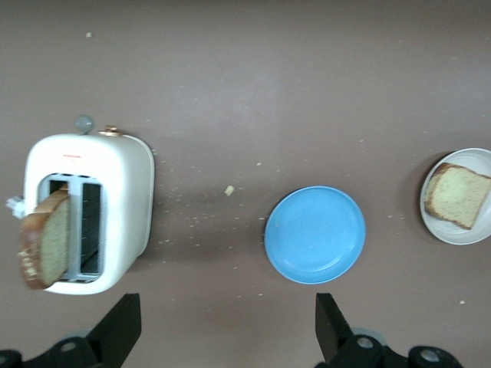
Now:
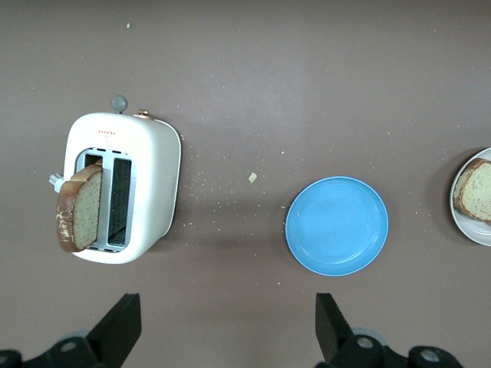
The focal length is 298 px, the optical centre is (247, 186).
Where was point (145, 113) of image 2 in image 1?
[113, 129]
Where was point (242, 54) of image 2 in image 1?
[213, 64]
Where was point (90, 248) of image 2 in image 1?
[60, 280]
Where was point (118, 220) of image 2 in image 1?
[90, 246]
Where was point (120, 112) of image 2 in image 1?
[86, 133]
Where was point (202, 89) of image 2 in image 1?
[172, 101]
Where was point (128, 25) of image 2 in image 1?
[88, 34]
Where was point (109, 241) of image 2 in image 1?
[81, 271]
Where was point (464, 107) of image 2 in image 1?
[430, 114]
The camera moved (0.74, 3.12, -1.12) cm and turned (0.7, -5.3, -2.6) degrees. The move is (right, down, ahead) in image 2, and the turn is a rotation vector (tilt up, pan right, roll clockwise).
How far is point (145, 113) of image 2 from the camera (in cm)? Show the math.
Same point in image 1: (113, 129)
Lens distortion: small
With the camera's turn undone = (113, 129) rotated by (-0.7, 5.3, 2.6) degrees = (148, 130)
Disparity in y = 130 - 113 = 17 px
Pixels from centre = 130 - 186 = -56 px
Depth = (focal length · move down - pixels from centre · move ahead) / disparity = (298 · 3.12 - (-56) · (-1.12)) / 17 = (929.76 - 62.72) / 17 = 867.04 / 17 = 51.0 cm
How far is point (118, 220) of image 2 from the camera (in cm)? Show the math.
Same point in image 1: (90, 246)
Lens distortion: small
With the camera's turn undone = (90, 246) rotated by (-0.7, 5.3, 2.6) degrees = (121, 241)
Disparity in y = 241 - 220 = 21 px
Pixels from centre = 241 - 186 = 55 px
Depth = (focal length · move down - pixels from centre · move ahead) / disparity = (298 · 3.12 - 55 · (-1.12)) / 21 = (929.76 - (-61.6)) / 21 = 991.36 / 21 = 47.2 cm
